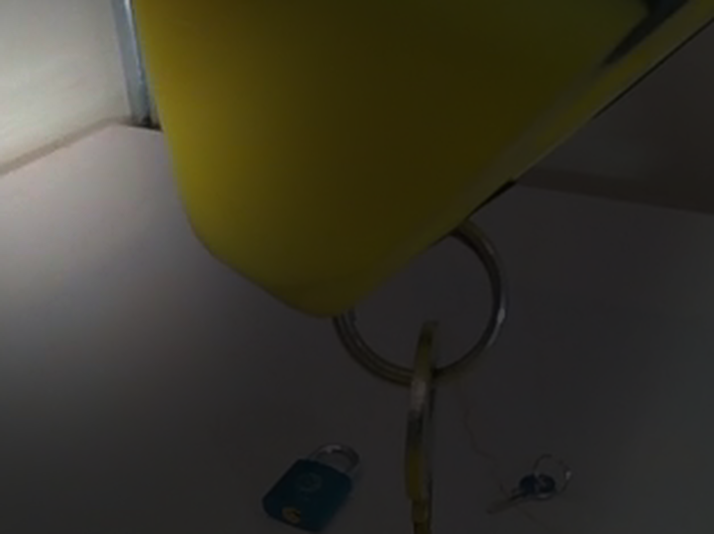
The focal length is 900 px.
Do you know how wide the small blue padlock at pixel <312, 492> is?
2.5 centimeters
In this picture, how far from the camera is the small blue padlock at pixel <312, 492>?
32.8 centimeters
